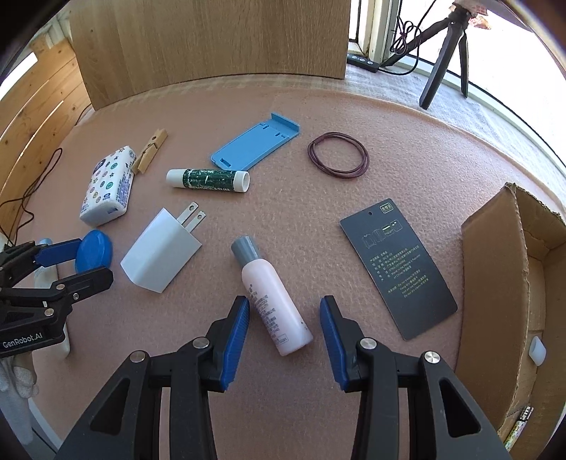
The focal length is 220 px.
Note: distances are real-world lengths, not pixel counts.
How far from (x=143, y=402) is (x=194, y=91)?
1.141ft

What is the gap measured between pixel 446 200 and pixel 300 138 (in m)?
0.142

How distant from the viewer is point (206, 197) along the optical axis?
0.532 ft

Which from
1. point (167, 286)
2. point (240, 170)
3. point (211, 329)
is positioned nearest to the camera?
point (211, 329)

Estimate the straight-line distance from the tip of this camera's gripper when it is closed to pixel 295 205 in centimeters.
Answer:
7.0

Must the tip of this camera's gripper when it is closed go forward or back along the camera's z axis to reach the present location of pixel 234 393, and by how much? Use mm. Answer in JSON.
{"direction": "back", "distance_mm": 19}

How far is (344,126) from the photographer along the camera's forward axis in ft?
0.604

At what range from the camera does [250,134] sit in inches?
7.07

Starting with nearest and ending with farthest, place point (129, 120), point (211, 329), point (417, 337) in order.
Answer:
point (211, 329) → point (417, 337) → point (129, 120)

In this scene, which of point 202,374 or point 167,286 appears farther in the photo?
point 167,286

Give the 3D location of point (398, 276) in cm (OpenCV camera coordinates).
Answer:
(7.6, 2.0, 13.0)

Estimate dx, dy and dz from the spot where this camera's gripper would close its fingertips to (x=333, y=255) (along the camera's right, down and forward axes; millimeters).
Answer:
(31, -30, 10)

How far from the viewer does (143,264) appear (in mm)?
109

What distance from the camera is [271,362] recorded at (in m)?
0.117

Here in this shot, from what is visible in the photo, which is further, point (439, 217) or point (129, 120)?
point (129, 120)

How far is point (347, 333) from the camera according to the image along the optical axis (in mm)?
82

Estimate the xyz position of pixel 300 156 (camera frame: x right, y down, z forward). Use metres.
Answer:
(0.014, -0.074, 0.171)

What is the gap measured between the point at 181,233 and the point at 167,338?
7.3 cm

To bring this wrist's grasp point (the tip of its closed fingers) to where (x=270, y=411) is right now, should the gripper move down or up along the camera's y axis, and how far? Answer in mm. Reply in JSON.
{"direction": "down", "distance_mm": 65}

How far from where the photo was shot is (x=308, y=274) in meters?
0.136

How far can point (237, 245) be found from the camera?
133 millimetres

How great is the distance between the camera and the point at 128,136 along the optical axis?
215mm

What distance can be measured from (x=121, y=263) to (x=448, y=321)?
0.222 meters

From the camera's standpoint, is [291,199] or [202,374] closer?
[202,374]

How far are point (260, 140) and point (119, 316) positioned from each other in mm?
190

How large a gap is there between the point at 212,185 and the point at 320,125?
11.8 cm

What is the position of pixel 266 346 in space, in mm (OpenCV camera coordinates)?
(-11, 60, 121)
